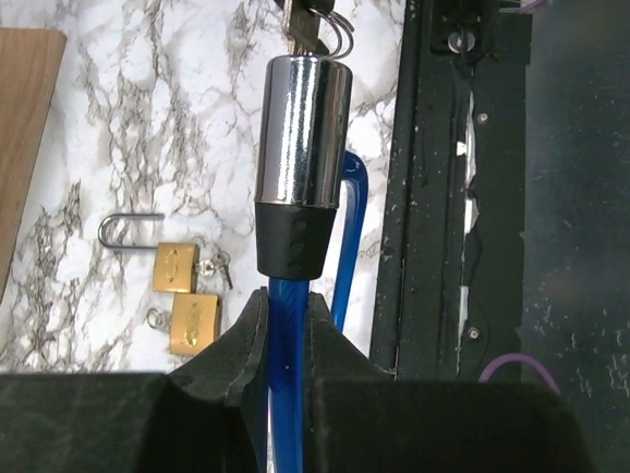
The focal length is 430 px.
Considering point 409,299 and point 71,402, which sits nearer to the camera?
point 71,402

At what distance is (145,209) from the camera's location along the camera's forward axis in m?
0.510

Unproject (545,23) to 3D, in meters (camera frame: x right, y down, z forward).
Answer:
(0.270, -0.250, 0.506)

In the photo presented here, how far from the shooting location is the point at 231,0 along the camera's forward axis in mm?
557

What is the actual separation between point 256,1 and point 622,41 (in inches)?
17.22

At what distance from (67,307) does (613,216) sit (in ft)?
2.036

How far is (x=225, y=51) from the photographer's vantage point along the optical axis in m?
0.543

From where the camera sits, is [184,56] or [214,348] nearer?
[214,348]

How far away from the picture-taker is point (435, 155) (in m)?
0.489

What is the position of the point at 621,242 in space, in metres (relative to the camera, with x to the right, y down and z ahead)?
(0.323, 0.006, 0.448)

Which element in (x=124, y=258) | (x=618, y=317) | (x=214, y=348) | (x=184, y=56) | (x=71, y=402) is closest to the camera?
(x=71, y=402)

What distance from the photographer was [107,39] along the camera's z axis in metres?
0.565

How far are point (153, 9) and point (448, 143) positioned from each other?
42.2 centimetres

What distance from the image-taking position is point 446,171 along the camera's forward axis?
48.4cm

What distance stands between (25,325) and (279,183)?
51.9 cm

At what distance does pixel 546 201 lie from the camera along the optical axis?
46.4cm

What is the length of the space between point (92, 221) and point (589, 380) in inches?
22.72

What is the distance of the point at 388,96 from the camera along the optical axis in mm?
508

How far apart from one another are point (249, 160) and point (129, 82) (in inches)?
7.77

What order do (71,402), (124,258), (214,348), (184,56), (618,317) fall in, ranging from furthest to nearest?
(184,56) > (124,258) > (618,317) > (214,348) > (71,402)

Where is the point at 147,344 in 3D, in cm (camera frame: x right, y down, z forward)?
(-19.0, 12.3, 47.6)

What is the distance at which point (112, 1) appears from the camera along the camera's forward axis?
57.7 centimetres

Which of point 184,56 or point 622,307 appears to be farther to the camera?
point 184,56
